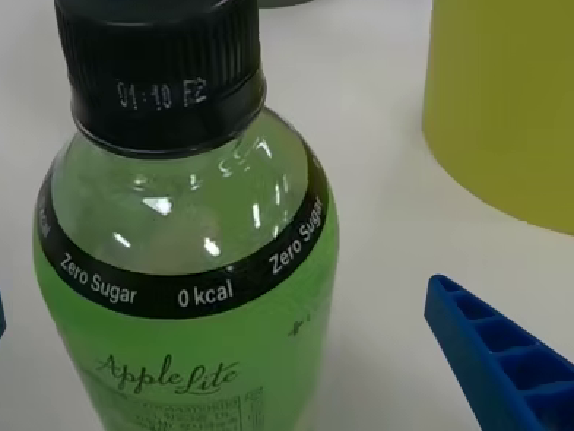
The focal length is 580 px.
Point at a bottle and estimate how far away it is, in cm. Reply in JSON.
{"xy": [190, 262], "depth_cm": 9.2}
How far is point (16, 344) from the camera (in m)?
0.263
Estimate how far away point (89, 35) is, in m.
0.078
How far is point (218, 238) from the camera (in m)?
0.093
